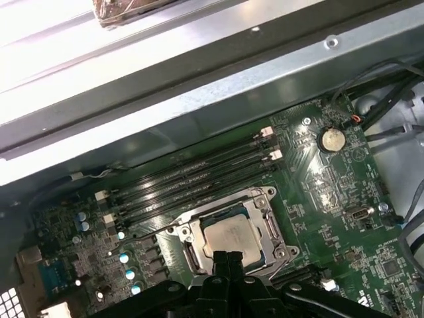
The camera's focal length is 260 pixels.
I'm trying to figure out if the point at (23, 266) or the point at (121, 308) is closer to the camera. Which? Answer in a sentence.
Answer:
Pretty sure it's the point at (121, 308).
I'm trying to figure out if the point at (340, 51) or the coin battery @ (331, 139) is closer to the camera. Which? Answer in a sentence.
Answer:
Pretty sure it's the point at (340, 51).
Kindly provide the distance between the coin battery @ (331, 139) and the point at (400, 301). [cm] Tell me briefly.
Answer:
Estimated: 15.4 cm.
